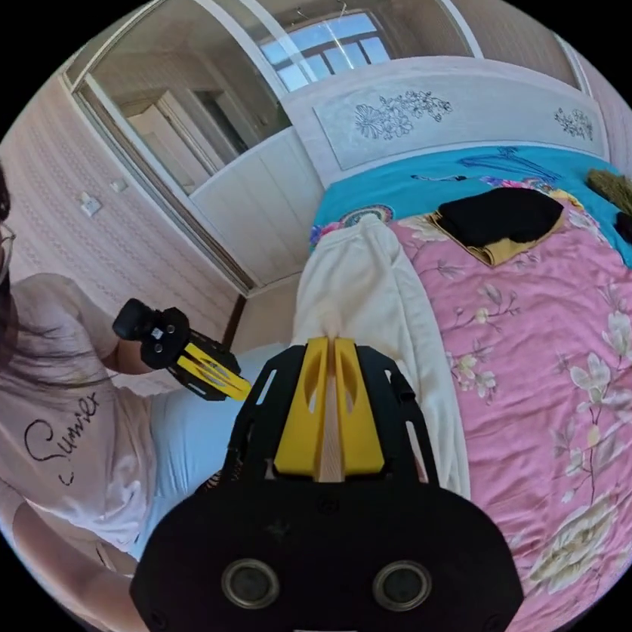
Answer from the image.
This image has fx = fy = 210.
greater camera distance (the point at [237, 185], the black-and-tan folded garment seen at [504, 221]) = point at [237, 185]
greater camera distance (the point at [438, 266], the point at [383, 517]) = point at [438, 266]
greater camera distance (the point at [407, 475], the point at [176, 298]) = point at [176, 298]
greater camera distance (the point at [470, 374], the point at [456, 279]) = point at [456, 279]
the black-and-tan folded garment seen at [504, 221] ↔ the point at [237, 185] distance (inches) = 43
